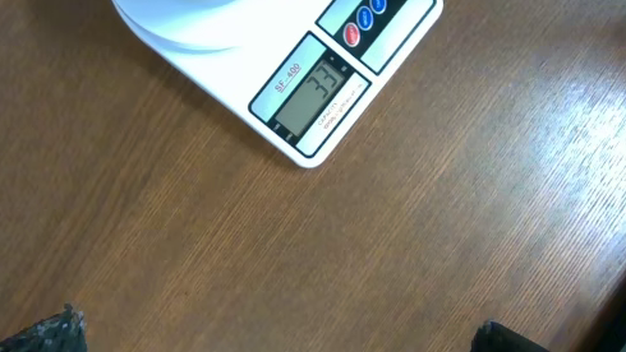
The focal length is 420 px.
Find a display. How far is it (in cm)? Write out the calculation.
Pixel: (325, 79)
Edges: (286, 127), (334, 68)
Apparent size = √((334 − 286)² + (127 − 68)²) = 76 px
True size ≈ 5.1 cm
Distance = focal length × true size ÷ apparent size = 420 × 5.1 ÷ 76 = 28.2 cm
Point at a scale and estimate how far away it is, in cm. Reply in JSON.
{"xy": [293, 49], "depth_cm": 27.8}
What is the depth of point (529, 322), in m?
0.286
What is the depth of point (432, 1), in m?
0.282
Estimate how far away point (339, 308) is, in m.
0.291
